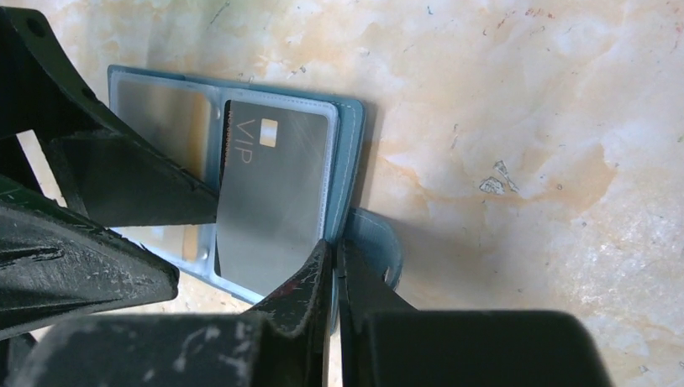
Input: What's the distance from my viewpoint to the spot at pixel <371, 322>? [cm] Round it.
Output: 4cm from the camera.
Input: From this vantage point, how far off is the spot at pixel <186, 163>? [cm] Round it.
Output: The depth is 19cm.
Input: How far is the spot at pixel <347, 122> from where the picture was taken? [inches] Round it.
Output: That's 5in.
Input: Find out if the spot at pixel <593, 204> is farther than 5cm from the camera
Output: Yes
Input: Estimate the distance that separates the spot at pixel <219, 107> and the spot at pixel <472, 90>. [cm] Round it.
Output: About 11cm.
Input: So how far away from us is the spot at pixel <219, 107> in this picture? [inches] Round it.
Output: The spot at pixel <219, 107> sits about 7in away.
